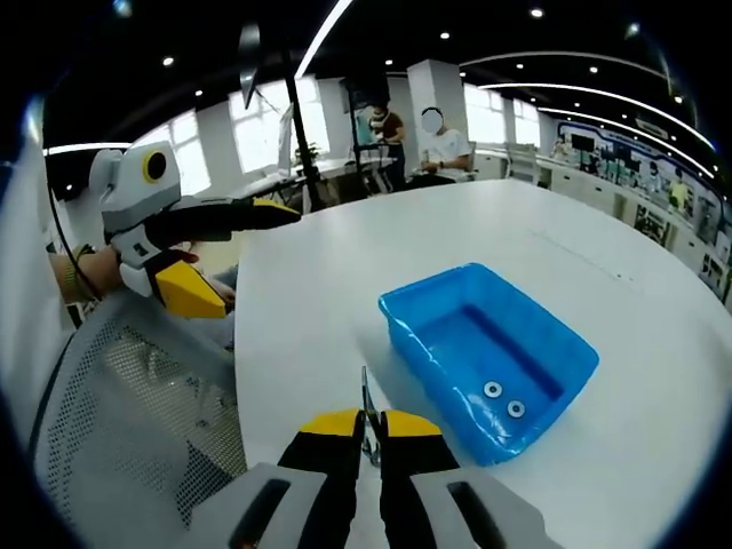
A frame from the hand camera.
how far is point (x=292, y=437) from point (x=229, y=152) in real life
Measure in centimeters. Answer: Roughly 436.1 cm.
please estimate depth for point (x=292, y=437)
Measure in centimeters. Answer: Roughly 16.1 cm.
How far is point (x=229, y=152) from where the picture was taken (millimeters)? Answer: Roughly 3019 mm.
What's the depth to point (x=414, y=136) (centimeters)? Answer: Roughly 393.7 cm.
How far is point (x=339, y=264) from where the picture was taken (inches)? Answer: Roughly 15.0 in.
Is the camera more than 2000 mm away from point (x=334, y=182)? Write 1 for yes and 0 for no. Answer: 1
